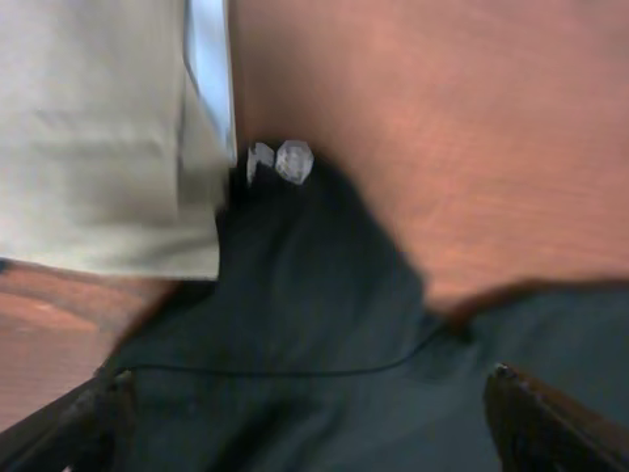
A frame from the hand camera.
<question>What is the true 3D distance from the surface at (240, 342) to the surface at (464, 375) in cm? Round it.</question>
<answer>12</answer>
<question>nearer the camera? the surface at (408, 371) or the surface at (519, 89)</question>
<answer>surface at (408, 371)</answer>
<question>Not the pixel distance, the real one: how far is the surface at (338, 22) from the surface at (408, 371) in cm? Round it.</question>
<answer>20</answer>
